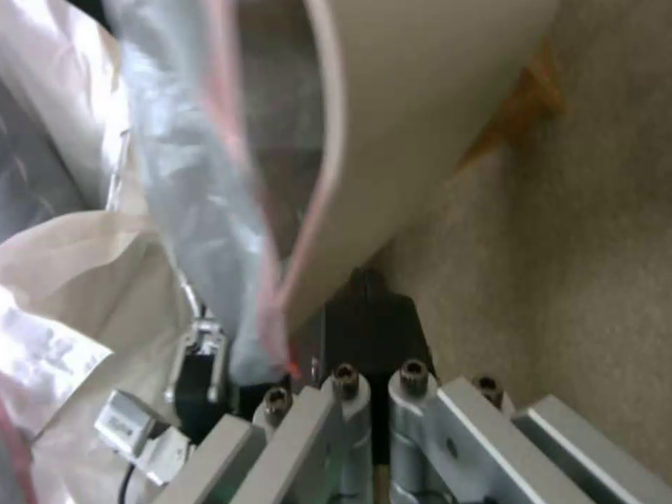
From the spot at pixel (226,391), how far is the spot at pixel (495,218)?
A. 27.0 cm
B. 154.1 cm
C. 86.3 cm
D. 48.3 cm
D. 48.3 cm
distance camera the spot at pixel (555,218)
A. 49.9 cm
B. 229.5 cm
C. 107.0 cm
A. 49.9 cm
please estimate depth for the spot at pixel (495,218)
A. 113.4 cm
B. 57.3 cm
B. 57.3 cm
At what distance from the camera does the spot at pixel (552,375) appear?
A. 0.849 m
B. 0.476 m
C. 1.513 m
B. 0.476 m
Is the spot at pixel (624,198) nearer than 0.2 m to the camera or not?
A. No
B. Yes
A. No
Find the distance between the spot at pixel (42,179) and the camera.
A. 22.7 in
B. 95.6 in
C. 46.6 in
A. 22.7 in
